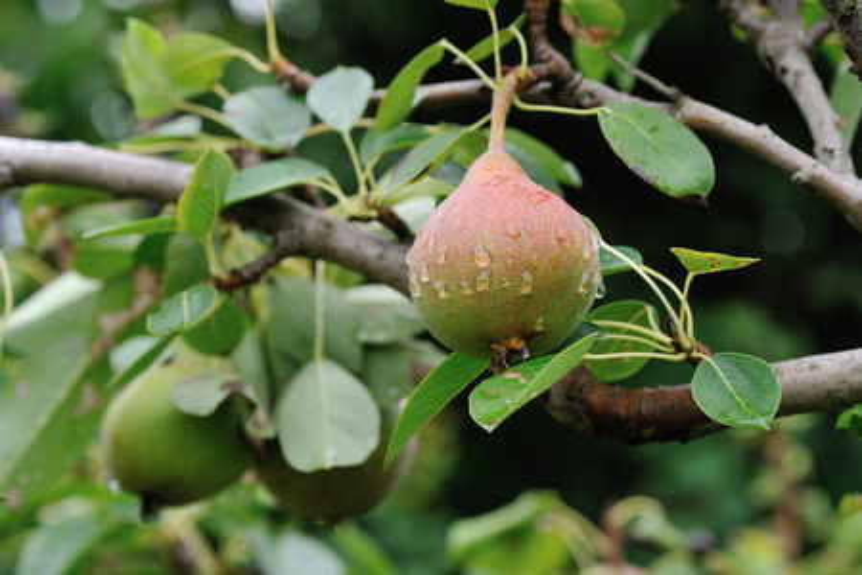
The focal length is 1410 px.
The camera depth at the green leaf located at column 523, row 384 is 42 centimeters.
The estimated depth of the leaf stem located at column 636, row 353 from the camera is 46 centimeters.
The camera sees the ripe red pear located at column 502, row 263 at a depth of 43 centimeters.
